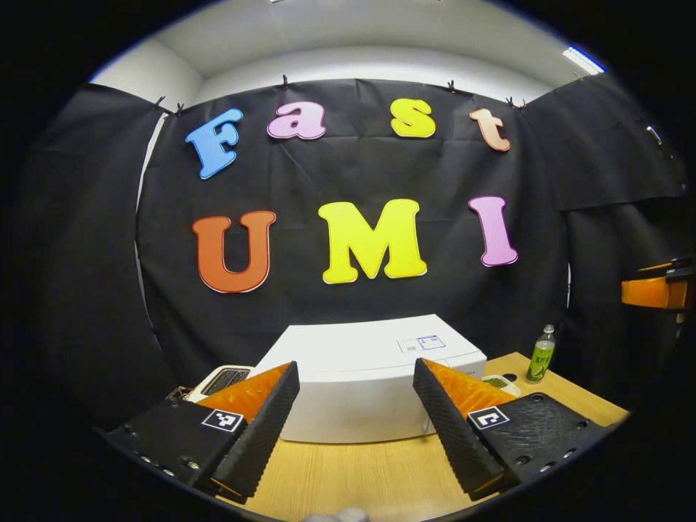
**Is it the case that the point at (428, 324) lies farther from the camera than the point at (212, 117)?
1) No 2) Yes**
1

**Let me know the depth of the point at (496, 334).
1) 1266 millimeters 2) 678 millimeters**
2

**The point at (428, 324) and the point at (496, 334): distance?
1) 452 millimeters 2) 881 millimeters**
1

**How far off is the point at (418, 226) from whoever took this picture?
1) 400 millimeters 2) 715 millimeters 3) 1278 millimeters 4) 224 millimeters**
2

